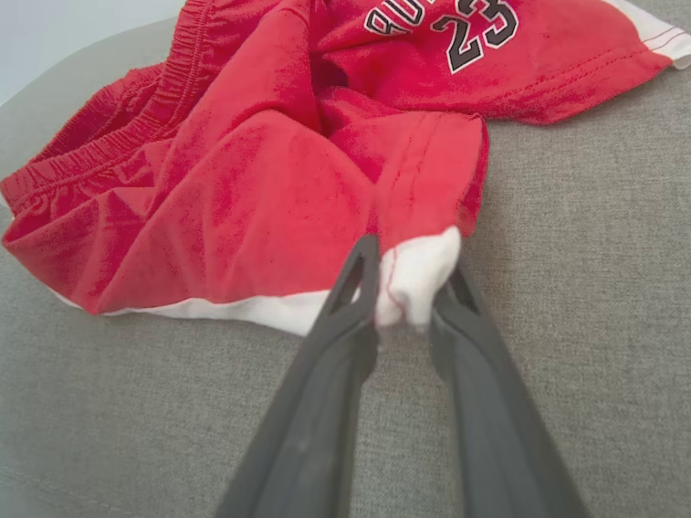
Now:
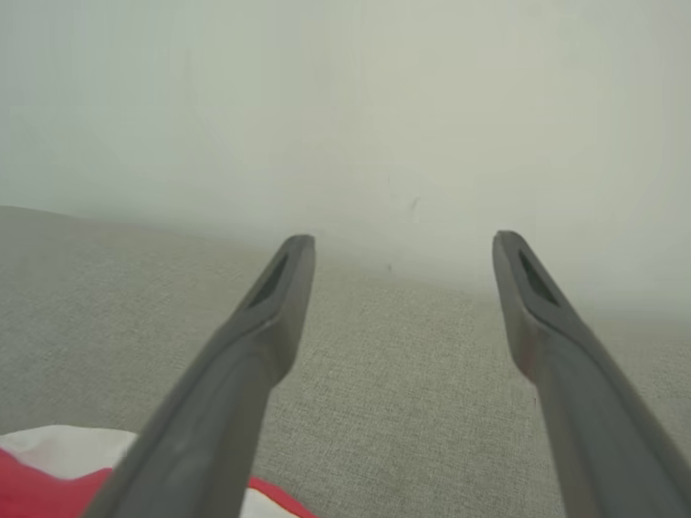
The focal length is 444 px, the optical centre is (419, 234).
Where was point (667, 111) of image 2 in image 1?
out of view
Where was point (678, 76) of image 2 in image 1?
out of view
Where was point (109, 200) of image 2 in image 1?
hidden
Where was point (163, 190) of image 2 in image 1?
out of view
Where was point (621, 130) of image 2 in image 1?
out of view
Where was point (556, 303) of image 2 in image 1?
on the gripper
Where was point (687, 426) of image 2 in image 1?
out of view
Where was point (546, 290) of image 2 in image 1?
on the gripper
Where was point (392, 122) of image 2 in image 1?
out of view
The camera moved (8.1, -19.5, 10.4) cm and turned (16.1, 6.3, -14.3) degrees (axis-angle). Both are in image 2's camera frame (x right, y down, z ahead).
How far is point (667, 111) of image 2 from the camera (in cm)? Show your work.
In image 1: out of view, so can't triangulate
Depth by eye ≈ 38.8 cm
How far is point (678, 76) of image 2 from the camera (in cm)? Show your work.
In image 1: out of view, so can't triangulate
Depth by eye ≈ 37.4 cm
